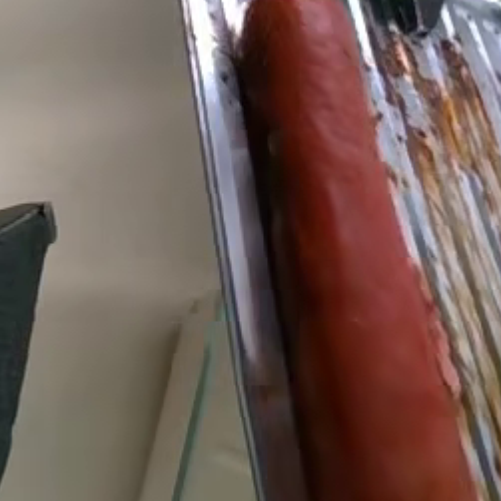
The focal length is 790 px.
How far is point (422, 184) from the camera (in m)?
0.163
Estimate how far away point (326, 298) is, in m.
0.097
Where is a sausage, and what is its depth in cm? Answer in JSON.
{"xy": [340, 344], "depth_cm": 9.4}
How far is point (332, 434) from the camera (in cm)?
9.0
